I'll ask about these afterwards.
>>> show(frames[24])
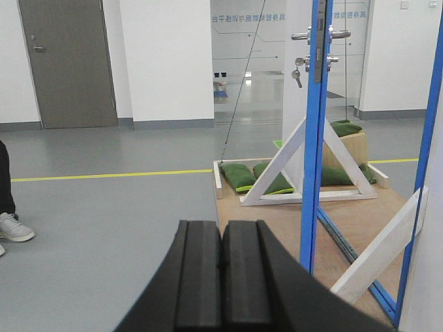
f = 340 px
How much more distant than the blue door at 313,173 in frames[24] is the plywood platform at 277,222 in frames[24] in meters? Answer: 0.99 meters
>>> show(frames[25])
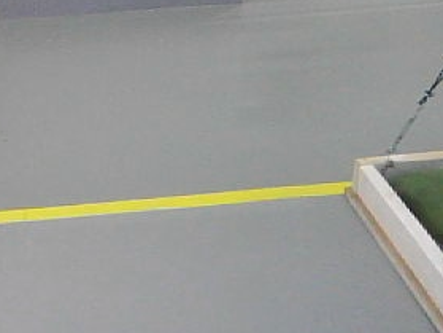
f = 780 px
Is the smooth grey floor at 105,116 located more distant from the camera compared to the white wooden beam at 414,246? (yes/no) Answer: yes
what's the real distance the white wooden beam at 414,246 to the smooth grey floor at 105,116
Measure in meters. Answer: 1.02 meters
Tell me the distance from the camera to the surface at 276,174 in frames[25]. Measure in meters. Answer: 1.98 meters
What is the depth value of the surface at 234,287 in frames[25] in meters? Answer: 1.57 meters
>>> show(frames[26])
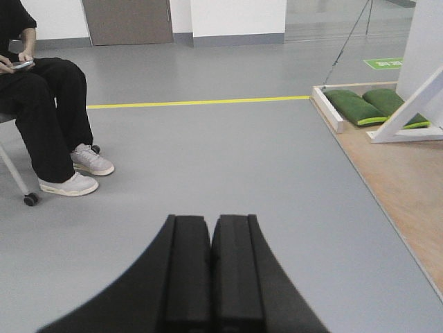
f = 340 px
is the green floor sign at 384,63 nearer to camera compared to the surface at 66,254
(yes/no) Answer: no
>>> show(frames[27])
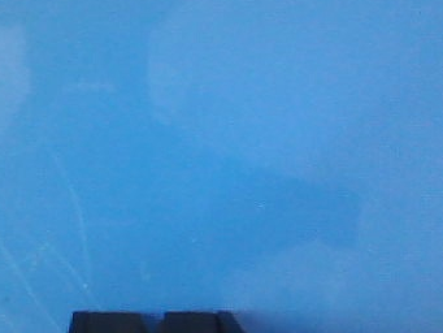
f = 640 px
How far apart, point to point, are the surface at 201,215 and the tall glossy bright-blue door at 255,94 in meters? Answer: 0.02 meters
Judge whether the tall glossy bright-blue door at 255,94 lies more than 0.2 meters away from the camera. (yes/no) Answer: no
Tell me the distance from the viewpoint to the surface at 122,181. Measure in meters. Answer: 0.11 meters
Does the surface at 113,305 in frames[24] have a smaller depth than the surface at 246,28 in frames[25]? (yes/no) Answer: yes
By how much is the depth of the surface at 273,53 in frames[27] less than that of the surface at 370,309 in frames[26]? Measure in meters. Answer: 0.94 meters
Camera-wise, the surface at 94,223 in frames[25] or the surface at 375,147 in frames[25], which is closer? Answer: the surface at 94,223 in frames[25]
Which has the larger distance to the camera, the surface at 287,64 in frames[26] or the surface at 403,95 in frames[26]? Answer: the surface at 287,64 in frames[26]
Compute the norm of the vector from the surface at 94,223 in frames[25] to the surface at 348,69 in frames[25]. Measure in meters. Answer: 1.12 meters
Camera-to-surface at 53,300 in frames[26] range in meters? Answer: 1.13 meters
